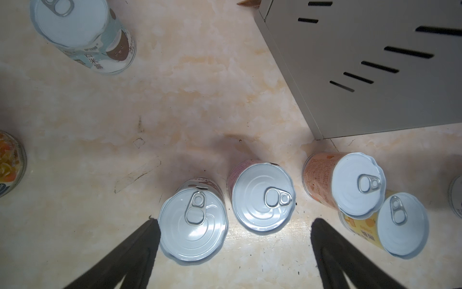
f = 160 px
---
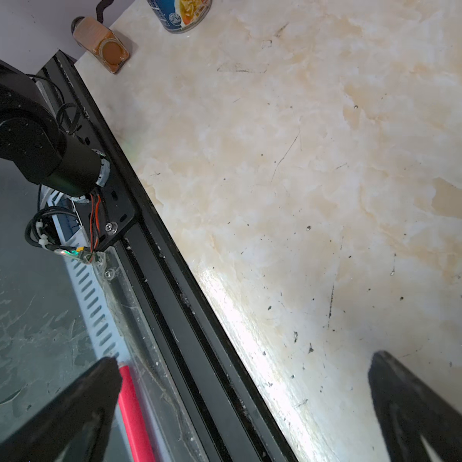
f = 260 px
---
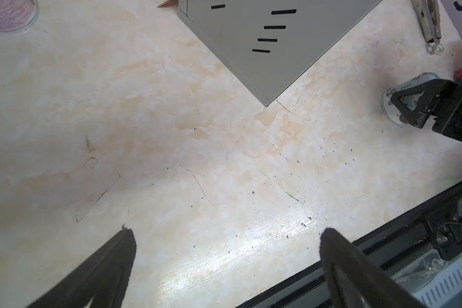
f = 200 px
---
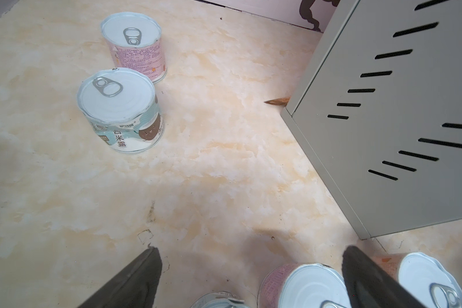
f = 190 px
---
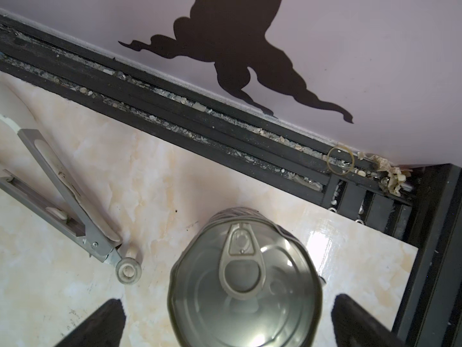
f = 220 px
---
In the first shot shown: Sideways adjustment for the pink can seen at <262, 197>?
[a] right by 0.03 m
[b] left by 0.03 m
a
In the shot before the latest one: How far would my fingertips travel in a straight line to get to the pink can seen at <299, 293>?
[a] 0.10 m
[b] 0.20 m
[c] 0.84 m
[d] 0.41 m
a
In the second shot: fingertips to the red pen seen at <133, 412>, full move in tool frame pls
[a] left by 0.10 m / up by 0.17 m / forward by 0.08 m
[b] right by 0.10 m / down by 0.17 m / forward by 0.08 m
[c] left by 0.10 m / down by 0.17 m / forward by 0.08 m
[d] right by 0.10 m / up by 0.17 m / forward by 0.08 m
c
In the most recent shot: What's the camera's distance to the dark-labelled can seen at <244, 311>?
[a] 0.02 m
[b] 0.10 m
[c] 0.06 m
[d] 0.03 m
b
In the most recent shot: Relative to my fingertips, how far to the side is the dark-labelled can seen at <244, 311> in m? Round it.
right by 0.01 m
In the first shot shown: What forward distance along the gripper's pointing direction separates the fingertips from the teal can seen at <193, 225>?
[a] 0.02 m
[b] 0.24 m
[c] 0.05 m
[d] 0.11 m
c
